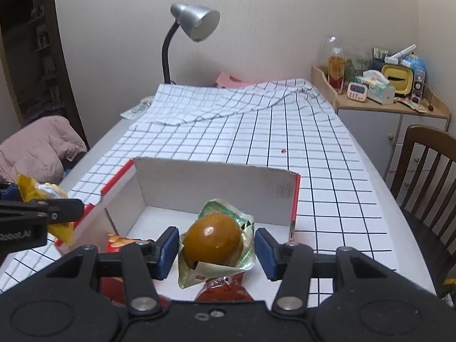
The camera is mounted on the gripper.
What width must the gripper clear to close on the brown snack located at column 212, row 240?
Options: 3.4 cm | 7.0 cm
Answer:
3.4 cm
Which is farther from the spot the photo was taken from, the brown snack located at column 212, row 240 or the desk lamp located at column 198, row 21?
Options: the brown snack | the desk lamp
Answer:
the desk lamp
